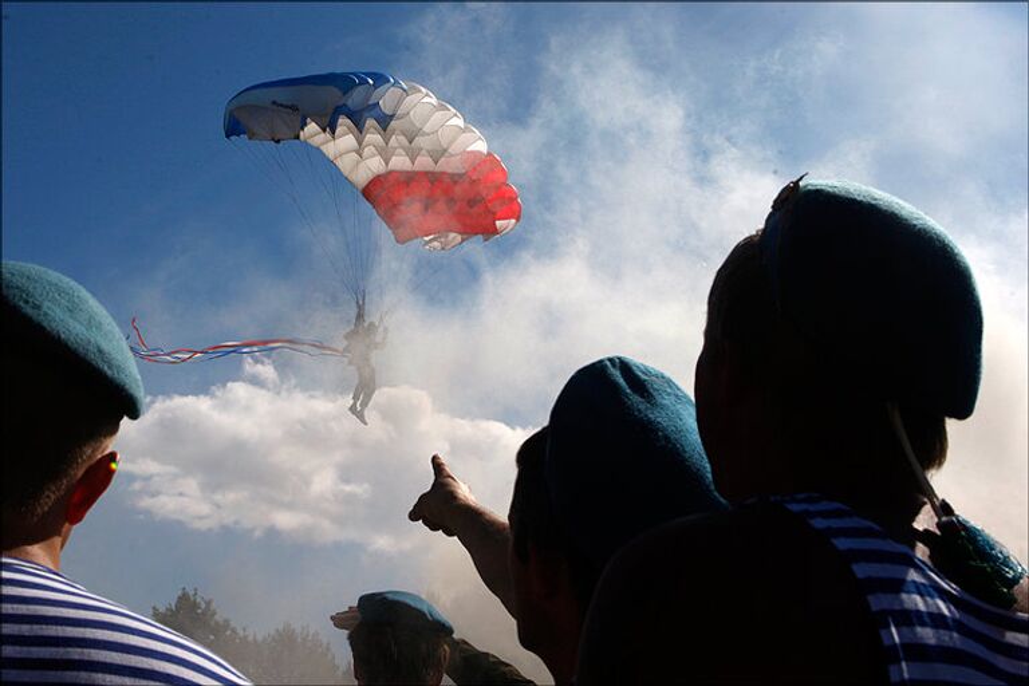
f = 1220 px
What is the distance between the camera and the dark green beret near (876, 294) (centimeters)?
107.4 cm
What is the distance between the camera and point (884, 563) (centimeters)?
103.4 cm
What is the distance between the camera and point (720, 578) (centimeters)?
102.0 cm
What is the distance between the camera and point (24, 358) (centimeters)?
117.1 cm
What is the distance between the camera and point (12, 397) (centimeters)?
116.2 cm
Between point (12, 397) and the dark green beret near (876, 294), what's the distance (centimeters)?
80.6 cm
